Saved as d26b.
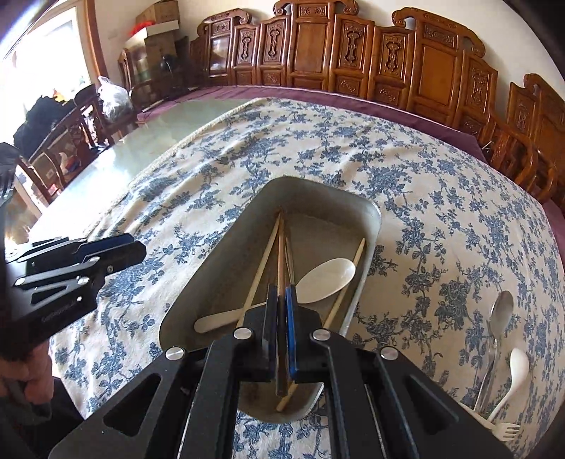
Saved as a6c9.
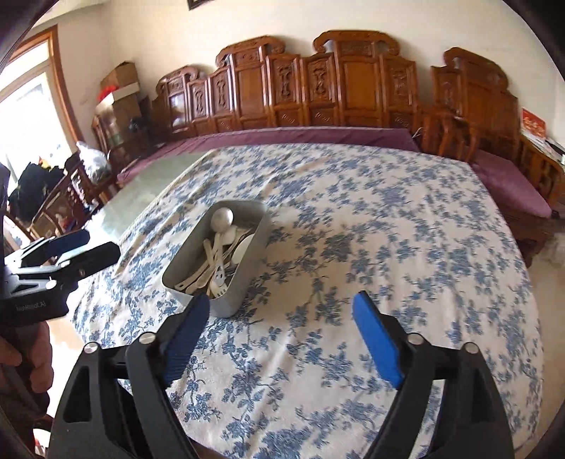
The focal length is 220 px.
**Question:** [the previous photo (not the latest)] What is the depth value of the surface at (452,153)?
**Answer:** 37 centimetres

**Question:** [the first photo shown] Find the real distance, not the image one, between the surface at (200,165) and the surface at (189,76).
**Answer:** 167 centimetres

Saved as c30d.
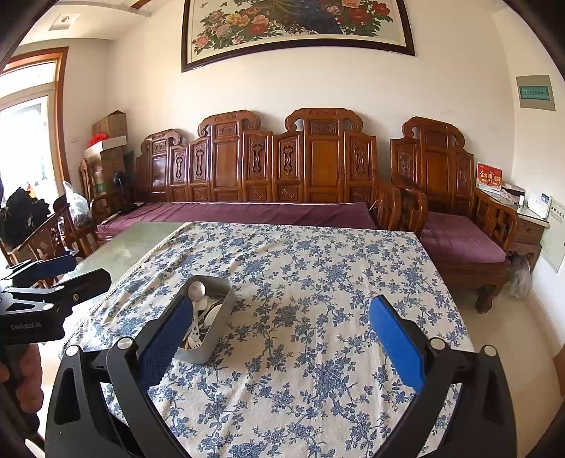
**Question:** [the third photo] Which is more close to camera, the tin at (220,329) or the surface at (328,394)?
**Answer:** the surface at (328,394)

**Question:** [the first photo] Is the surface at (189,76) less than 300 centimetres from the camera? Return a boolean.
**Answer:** true

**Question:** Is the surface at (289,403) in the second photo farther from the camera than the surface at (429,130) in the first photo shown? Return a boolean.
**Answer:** false

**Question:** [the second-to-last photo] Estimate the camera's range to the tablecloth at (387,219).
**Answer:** 38 centimetres

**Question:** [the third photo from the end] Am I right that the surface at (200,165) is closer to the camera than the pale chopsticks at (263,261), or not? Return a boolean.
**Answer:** false

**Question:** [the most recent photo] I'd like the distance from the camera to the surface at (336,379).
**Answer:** 31 centimetres

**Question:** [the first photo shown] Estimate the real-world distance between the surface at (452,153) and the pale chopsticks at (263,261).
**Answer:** 51 centimetres

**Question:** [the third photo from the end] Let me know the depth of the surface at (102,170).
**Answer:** 42 centimetres

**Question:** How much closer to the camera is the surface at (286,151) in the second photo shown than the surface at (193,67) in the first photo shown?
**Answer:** 58 centimetres

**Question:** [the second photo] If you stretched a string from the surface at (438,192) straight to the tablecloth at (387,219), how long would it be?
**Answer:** 19 centimetres

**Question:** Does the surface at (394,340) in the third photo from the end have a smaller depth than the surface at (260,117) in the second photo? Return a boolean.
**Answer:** true

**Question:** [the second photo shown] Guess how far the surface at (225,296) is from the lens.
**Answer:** 26 centimetres

